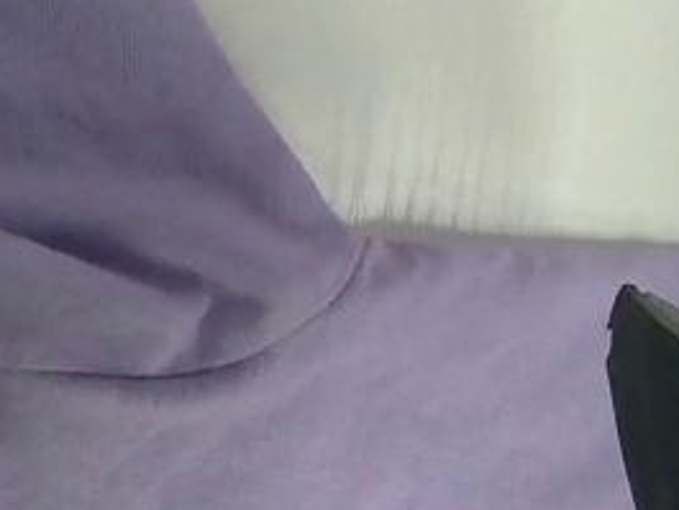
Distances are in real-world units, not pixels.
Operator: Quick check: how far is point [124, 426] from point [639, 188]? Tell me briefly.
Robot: Just about 109 millimetres.
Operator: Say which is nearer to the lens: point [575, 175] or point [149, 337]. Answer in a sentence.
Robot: Point [149, 337] is in front.
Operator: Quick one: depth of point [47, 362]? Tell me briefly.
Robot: Roughly 157 millimetres.
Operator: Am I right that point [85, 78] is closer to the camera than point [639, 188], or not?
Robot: yes
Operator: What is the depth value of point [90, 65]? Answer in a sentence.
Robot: The depth is 148 millimetres.
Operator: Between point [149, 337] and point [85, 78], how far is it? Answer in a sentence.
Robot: I'd say 39 millimetres.
